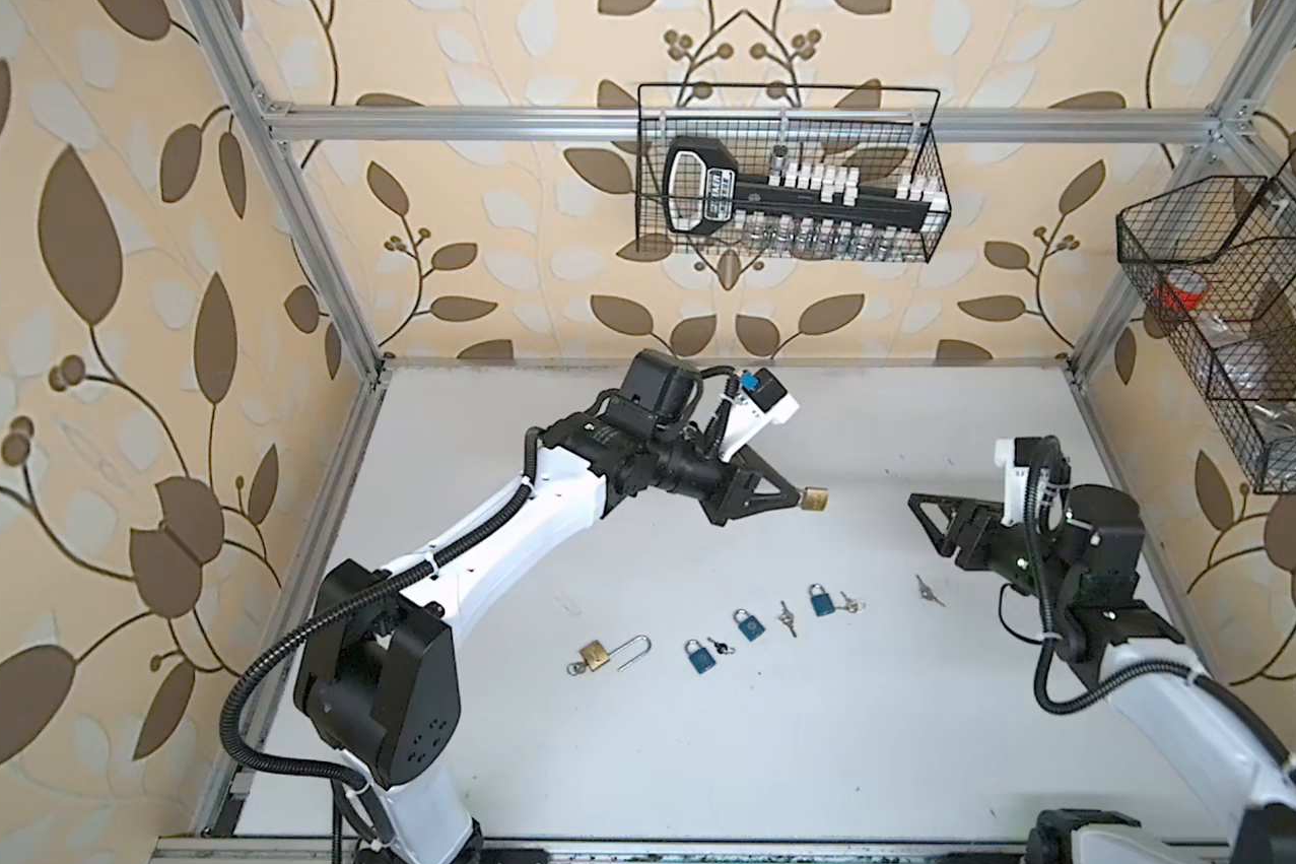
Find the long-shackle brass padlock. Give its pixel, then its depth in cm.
(594, 656), 90.6 cm
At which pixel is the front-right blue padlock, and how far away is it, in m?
(820, 604), 0.951 m
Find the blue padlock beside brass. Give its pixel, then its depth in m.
(702, 661), 0.904 m
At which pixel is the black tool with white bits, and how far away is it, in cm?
(704, 193), 86.3 cm
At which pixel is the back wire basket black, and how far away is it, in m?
(814, 173), 0.831 m
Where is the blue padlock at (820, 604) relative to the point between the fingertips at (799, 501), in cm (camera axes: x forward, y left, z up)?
18.6, -5.7, -14.7
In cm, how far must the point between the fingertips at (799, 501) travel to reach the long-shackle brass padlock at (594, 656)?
33.3
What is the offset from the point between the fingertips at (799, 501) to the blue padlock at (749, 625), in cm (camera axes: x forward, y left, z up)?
16.6, 3.6, -16.9
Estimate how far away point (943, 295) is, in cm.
116.5
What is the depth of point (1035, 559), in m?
0.643
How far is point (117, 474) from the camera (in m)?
0.727
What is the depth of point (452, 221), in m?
1.077
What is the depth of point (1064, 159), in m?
0.986
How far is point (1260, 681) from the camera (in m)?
0.888
